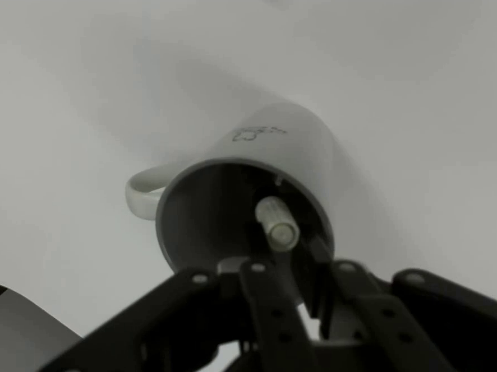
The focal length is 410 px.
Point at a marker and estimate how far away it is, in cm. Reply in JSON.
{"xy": [277, 220], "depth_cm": 16.5}
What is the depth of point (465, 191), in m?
0.27
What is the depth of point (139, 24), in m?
0.29
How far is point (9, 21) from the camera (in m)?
0.32
